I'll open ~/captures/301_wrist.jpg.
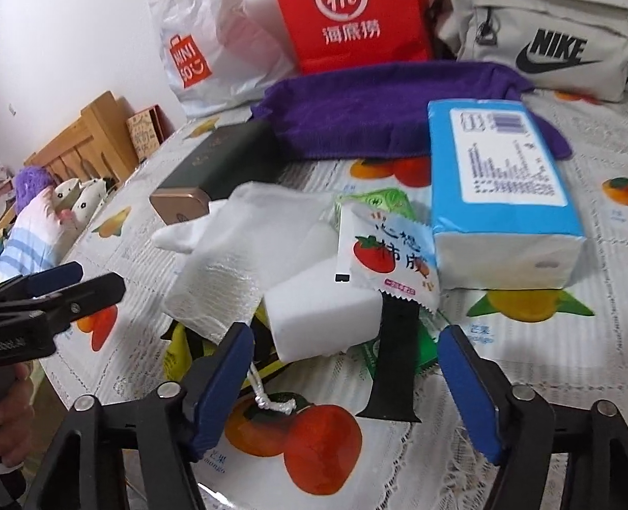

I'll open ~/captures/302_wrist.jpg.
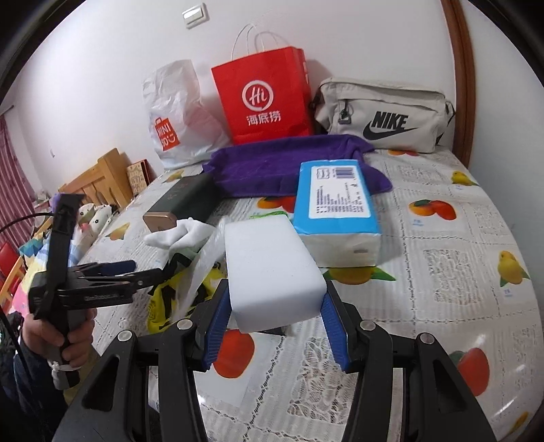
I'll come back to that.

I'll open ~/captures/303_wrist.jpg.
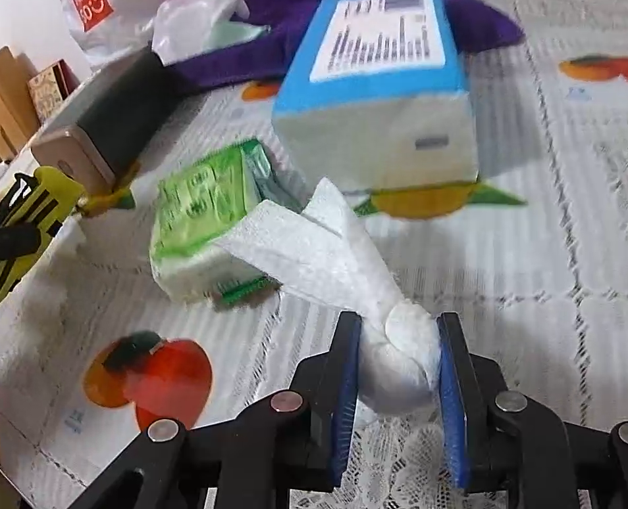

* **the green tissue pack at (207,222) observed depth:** 17.5 cm
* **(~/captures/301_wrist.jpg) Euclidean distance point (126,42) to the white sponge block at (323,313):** 100.7 cm
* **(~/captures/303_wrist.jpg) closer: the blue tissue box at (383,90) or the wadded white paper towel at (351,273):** the wadded white paper towel
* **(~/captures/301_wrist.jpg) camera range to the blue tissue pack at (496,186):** 15.2 cm
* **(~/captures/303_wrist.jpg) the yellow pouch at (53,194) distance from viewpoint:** 21.6 cm
